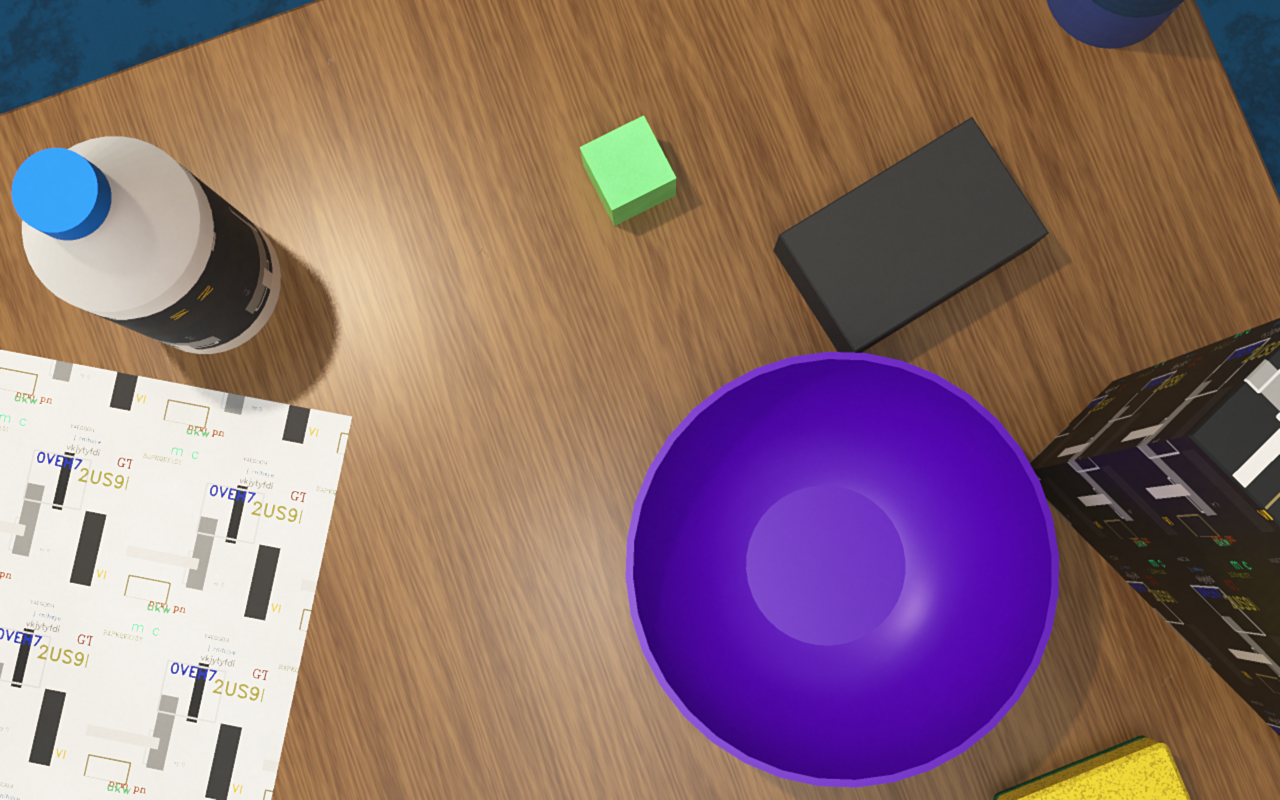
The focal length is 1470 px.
The straight-line distance between the bottle near [145, 244] and the box near [909, 239] is 31.6 centimetres.
Measured from the camera, the box near [909, 239] is 64.0 centimetres away.
A straight line from the block near [629, 170] to the bowl near [842, 569] would be 20.1 centimetres long.
Checking the bottle near [145, 244] against pixel [1143, 361], the one with less depth is the bottle near [145, 244].
